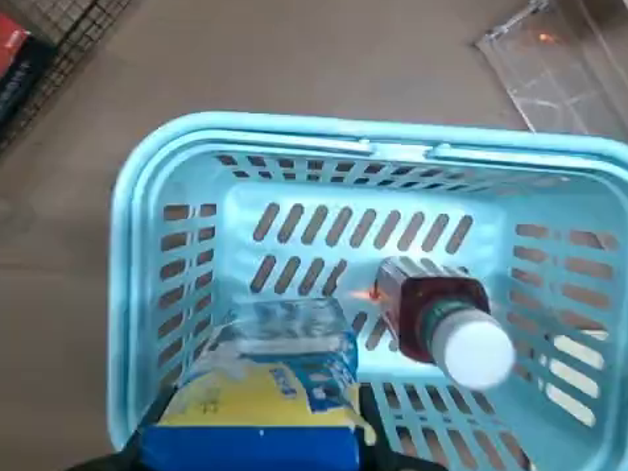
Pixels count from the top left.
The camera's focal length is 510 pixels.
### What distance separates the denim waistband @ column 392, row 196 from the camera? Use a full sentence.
This photo doesn't show any denim waistband.

### At which pixel can you see the light blue shopping basket, and how far away, in cm?
column 403, row 139, 28.5cm

